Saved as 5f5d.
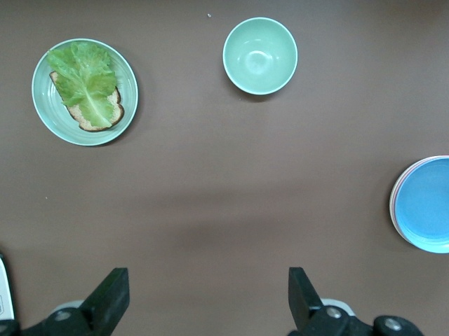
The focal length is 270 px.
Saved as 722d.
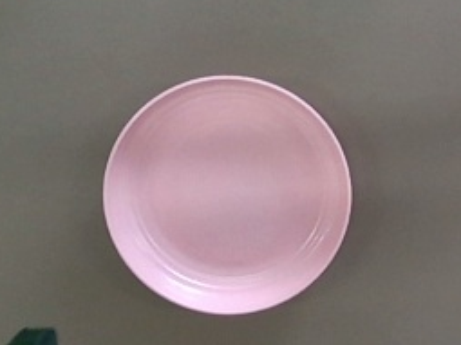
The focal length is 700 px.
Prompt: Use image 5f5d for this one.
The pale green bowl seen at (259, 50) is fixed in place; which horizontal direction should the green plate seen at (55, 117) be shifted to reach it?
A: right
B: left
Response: A: right

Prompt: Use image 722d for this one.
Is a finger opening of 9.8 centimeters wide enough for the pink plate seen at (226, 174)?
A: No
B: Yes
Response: A: No

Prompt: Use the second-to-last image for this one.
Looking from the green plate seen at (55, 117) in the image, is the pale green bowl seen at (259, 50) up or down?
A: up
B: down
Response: A: up

